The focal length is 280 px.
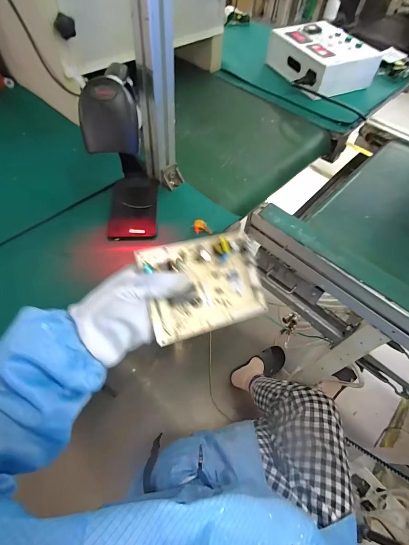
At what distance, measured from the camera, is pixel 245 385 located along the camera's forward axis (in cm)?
92.3

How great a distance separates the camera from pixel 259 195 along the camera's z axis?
0.560 meters

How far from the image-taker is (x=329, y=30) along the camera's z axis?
2.589ft

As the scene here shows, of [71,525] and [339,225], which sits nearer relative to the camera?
[71,525]

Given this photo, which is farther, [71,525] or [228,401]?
[228,401]

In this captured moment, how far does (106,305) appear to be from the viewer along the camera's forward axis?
0.854ft

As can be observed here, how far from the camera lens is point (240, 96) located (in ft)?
2.474

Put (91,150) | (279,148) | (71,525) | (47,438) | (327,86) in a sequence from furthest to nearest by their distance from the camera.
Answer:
(327,86), (279,148), (91,150), (47,438), (71,525)

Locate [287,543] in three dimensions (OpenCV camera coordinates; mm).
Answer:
(86, 281, 291)

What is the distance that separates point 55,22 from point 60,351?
0.580m

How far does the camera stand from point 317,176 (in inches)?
40.03

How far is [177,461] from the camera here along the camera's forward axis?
1.450 ft

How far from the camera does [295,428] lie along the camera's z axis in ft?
1.874

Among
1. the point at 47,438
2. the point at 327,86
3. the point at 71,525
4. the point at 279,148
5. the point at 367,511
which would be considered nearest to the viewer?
the point at 71,525

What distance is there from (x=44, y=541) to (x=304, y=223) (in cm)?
47.4

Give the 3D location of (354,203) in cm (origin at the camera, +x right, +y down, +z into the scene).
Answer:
(28.1, -13.0, 52.6)

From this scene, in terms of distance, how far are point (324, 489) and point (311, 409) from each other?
142 millimetres

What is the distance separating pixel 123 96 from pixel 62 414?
1.120 ft

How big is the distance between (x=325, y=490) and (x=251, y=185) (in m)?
0.561

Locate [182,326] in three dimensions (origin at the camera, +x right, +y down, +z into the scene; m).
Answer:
(-0.024, 0.059, 0.305)

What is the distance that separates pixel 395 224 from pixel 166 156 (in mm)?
427

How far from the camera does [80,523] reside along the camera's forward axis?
7.43 inches
